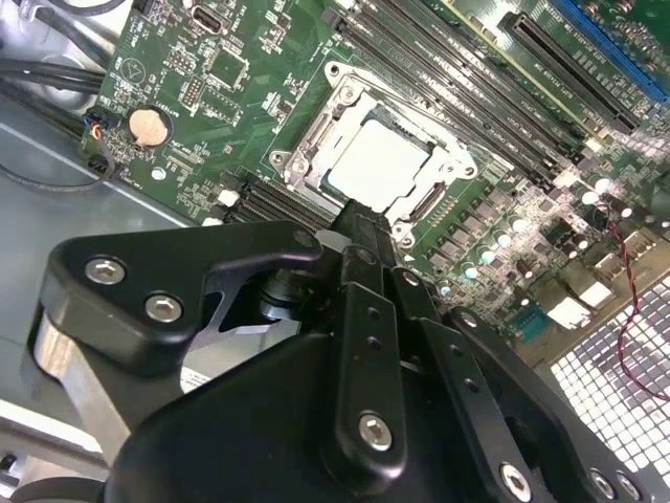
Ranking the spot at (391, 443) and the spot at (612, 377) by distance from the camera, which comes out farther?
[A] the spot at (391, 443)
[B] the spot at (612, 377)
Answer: B
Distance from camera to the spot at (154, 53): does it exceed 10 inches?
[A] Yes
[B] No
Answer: B
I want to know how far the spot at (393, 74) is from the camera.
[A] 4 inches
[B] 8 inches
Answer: B
